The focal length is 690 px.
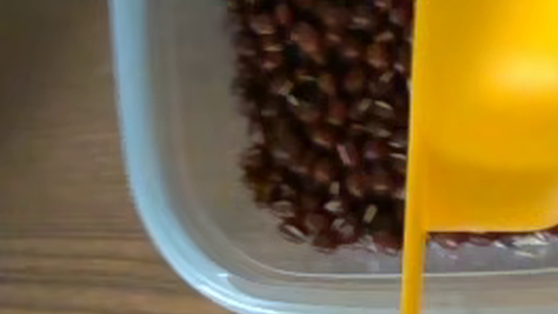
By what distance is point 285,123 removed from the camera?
17.8cm

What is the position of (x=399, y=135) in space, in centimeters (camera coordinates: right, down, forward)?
(3.0, -0.5, 16.6)

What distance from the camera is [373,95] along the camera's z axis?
0.168 metres

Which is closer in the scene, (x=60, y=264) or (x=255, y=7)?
(x=255, y=7)

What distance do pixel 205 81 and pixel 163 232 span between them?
0.039 metres

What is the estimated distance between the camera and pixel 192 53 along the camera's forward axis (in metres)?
0.173

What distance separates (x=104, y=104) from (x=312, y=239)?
129 mm

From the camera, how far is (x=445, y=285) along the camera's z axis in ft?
0.434

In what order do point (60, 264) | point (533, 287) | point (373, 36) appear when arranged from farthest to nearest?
point (60, 264) → point (373, 36) → point (533, 287)

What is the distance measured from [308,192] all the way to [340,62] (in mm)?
34

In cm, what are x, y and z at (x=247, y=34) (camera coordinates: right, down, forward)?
(-0.7, -3.1, 17.9)

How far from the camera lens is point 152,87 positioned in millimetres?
166

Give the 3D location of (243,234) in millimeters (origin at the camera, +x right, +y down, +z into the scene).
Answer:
(-8, 19, 167)

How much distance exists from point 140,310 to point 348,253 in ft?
0.387

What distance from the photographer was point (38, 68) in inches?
11.42

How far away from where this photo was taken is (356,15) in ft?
0.553

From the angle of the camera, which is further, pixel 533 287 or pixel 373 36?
pixel 373 36

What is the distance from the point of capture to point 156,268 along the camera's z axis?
25.9cm

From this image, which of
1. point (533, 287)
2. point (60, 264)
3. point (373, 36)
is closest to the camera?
point (533, 287)

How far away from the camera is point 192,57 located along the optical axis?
173 millimetres

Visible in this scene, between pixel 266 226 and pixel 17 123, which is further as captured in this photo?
pixel 17 123

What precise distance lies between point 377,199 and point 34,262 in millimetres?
171

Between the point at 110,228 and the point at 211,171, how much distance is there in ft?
0.363
